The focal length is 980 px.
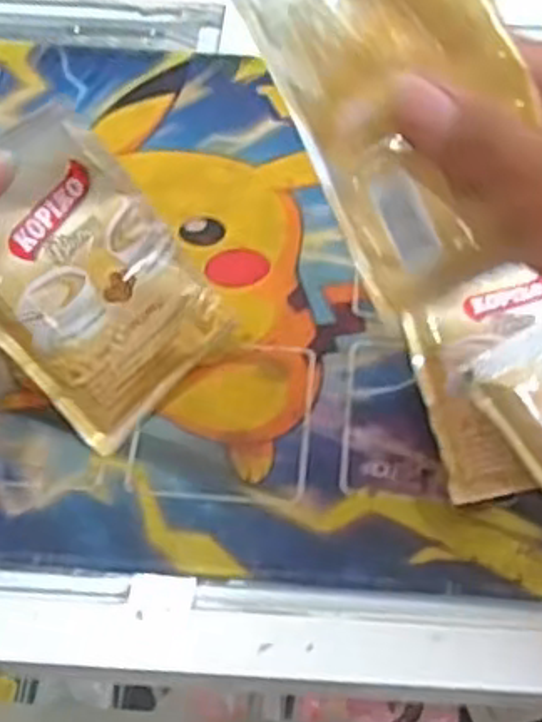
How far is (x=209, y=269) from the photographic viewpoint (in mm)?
469

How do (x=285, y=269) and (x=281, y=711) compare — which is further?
(x=281, y=711)

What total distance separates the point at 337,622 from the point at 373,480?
2.48 inches

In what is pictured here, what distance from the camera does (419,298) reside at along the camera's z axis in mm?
328

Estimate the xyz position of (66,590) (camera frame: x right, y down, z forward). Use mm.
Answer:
(-81, 92, 390)

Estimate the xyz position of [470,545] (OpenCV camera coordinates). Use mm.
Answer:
(82, 75, 392)

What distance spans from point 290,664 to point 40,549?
112 mm

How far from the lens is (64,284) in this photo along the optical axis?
1.319 feet

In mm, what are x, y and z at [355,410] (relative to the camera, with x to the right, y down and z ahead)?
(37, 22, 428)

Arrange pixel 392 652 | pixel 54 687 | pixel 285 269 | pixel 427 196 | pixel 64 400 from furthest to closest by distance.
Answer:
pixel 54 687
pixel 285 269
pixel 64 400
pixel 392 652
pixel 427 196

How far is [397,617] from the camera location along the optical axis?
14.96 inches

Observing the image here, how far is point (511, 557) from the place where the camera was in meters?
0.388

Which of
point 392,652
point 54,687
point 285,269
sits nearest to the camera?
point 392,652

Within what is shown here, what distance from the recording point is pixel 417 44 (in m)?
0.316

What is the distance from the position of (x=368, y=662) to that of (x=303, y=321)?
0.160 m

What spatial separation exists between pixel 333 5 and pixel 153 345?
0.535ft

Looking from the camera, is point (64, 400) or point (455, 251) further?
point (64, 400)

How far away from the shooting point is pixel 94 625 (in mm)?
384

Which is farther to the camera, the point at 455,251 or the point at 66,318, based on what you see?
the point at 66,318

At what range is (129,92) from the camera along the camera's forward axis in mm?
538

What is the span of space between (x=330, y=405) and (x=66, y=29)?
31.5 centimetres

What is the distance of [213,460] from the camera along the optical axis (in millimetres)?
417

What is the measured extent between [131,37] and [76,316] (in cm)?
27.0
